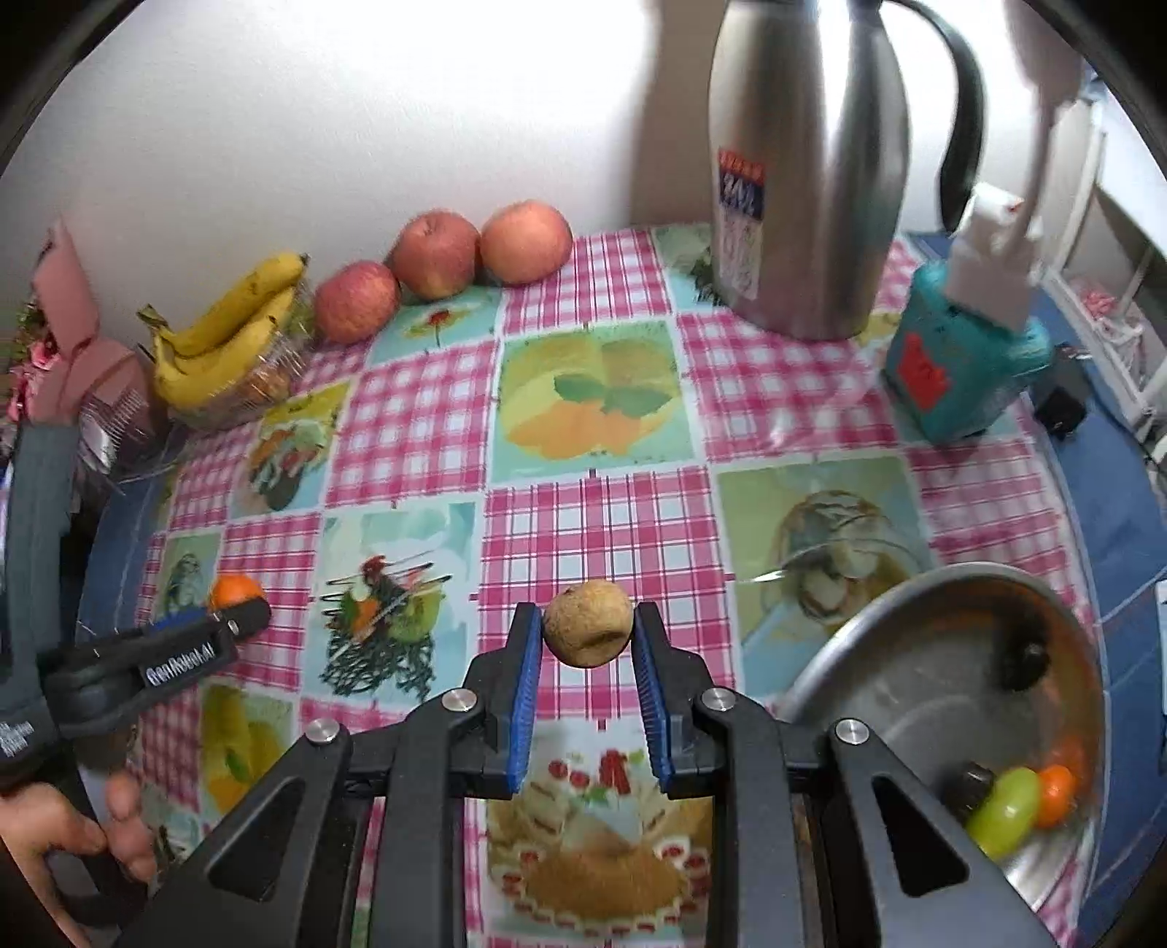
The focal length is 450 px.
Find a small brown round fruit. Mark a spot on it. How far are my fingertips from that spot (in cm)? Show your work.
Where the fingertips would meet: at (585, 624), depth ≈ 12.9 cm
Small brown round fruit: at (587, 620), depth ≈ 11.2 cm
Ahead = object depth - fingertip depth = 11.2 - 12.9 = -1.7 cm
Right of the fingertips ≈ 0.0 cm
Down from the fingertips ≈ -0.6 cm
Distance = √(ahead² + right² + down²) = √((-1.7)² + 0.0² + (-0.6)²) = 1.8 cm
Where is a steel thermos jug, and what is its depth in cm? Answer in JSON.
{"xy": [810, 168], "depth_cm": 16.0}
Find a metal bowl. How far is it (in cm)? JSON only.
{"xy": [861, 648], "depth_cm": 15.4}
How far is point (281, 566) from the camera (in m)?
0.258
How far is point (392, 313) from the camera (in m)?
0.338
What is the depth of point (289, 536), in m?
0.267
